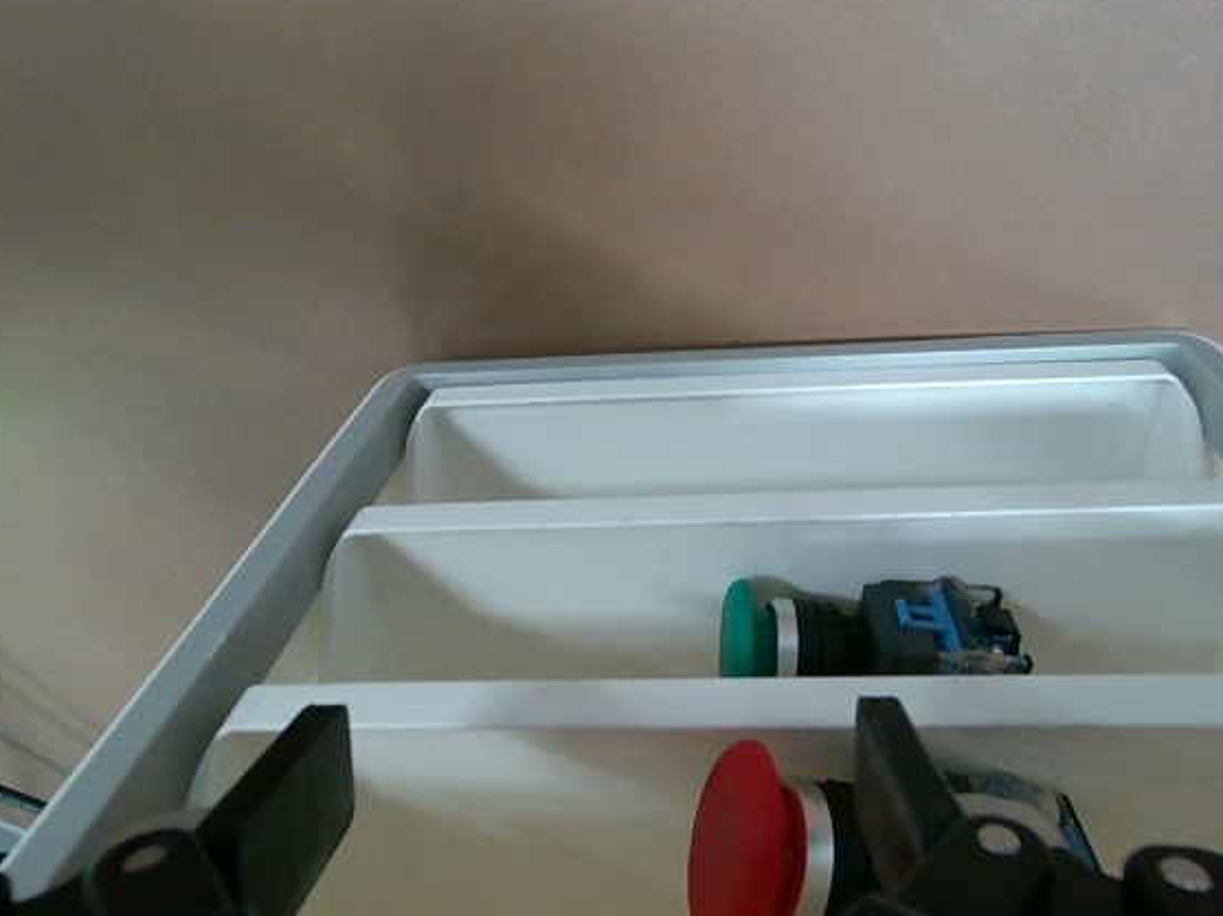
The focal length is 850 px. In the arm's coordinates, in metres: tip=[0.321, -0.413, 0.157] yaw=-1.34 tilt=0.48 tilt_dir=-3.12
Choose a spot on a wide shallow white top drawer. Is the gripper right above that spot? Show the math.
Wide shallow white top drawer: pixel (675, 730)
Spot straight below the gripper: (605, 720)
Gap right in the picture ≈ 0.013 m
Gap up in the picture ≈ 0.000 m
Picture right, in the arm's axes = (cos(yaw), sin(yaw)) = (cos(-1.34), sin(-1.34)) = (0.229, -0.973)
Picture up, in the arm's axes = (-sin(yaw), cos(yaw)) = (0.973, 0.229)
Move = gap right × picture right + gap up × picture up = 0.013 × (0.229, -0.973) + 0.000 × (0.973, 0.229) = (0.003, -0.013) m
New position = tip + move = (0.321, -0.413) + (0.003, -0.013) = (0.324, -0.426) m
Length of the move = √(0.003² + (-0.013)²) = 0.013 m
Lined up (within 0.02 m)? 0.013 < 0.02, so yes
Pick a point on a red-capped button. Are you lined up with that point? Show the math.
Red-capped button: pixel (743, 829)
Spot straight below the gripper: (605, 720)
Gap right in the picture ≈ 0.027 m
Gap up in the picture ≈ -0.008 m
Picture right, in the arm's axes = (cos(yaw), sin(yaw)) = (cos(-1.34), sin(-1.34)) = (0.229, -0.973)
Picture up, in the arm's axes = (-sin(yaw), cos(yaw)) = (0.973, 0.229)
Move = gap right × picture right + gap up × picture up = 0.027 × (0.229, -0.973) + (-0.008) × (0.973, 0.229) = (-0.002, -0.028) m
New position = tip + move = (0.321, -0.413) + (-0.002, -0.028) = (0.319, -0.441) m
Length of the move = √((-0.002)² + (-0.028)²) = 0.028 m
Lined up (within 0.02 m)? 0.028 ≥ 0.02, so no
